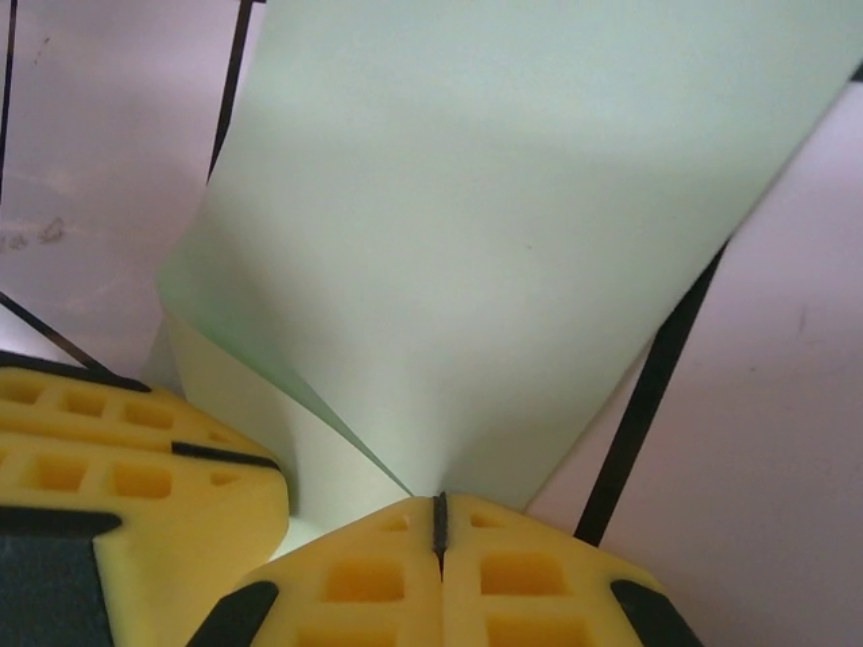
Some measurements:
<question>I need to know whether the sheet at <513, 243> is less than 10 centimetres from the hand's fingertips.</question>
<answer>yep</answer>
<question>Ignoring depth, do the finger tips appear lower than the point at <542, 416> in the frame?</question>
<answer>yep</answer>
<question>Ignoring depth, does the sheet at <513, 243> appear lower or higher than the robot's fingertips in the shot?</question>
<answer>higher</answer>
